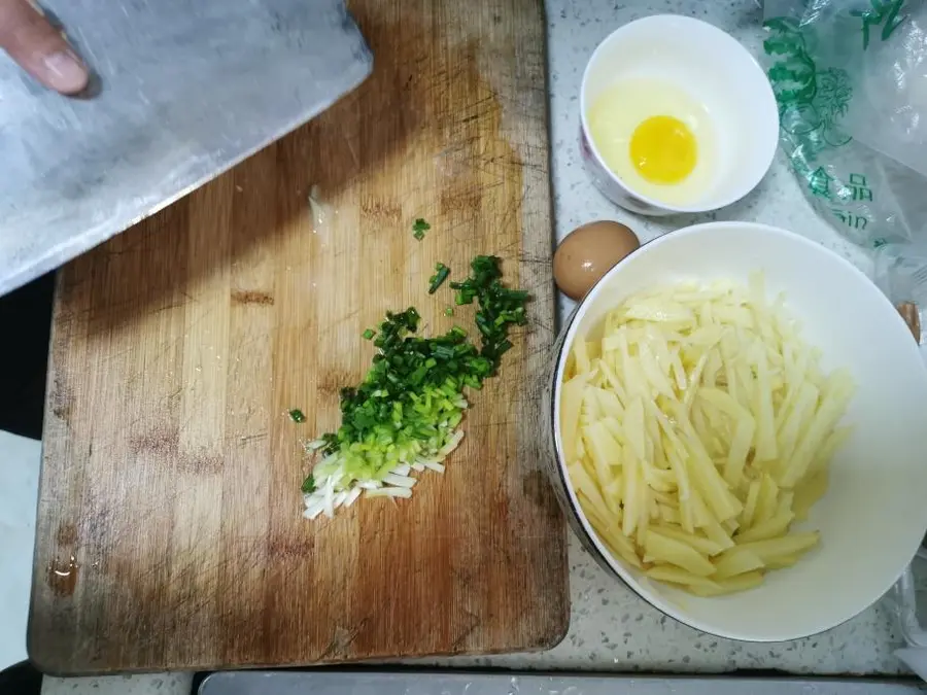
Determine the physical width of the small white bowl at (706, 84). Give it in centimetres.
12.2

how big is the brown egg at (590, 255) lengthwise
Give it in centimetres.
5.1

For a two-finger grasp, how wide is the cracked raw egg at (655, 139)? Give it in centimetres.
8.9

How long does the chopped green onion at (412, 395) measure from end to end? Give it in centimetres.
17.6

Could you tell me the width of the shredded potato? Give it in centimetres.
15.6

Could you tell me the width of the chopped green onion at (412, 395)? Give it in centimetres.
7.9

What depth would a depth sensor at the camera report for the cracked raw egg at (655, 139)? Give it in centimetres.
54.2

